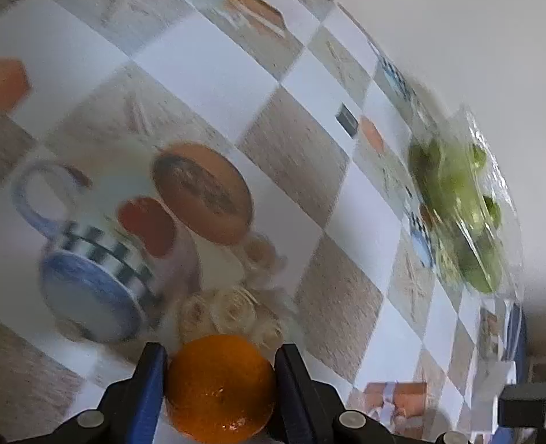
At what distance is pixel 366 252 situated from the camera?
21.6 centimetres

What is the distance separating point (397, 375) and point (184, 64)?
0.754 feet

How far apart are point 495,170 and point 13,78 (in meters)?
0.436

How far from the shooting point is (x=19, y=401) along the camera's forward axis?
8.4 centimetres

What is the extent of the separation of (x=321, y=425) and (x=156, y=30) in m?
0.184

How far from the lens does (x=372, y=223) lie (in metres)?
0.227

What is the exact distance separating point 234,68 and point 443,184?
196 millimetres

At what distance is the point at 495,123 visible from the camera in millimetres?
350

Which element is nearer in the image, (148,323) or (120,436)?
(120,436)

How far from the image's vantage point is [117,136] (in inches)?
5.21

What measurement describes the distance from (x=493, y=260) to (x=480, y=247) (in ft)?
0.064

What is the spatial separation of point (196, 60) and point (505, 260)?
30.0cm

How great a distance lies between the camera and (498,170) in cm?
35.2

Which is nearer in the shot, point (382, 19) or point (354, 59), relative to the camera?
point (354, 59)

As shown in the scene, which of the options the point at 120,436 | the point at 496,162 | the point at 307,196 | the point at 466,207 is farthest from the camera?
the point at 496,162

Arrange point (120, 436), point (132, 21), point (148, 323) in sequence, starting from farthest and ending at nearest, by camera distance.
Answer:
point (132, 21) > point (148, 323) > point (120, 436)

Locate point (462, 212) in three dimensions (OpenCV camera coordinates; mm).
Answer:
(167, -12, 280)

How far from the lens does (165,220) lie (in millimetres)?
138

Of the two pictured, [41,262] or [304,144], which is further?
[304,144]

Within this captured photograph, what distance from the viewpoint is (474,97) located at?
34.0cm

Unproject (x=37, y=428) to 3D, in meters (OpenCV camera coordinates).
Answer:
(-0.078, 0.070, 0.085)

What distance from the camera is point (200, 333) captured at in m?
0.136

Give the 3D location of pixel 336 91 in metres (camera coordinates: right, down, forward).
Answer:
(0.049, -0.096, 0.246)
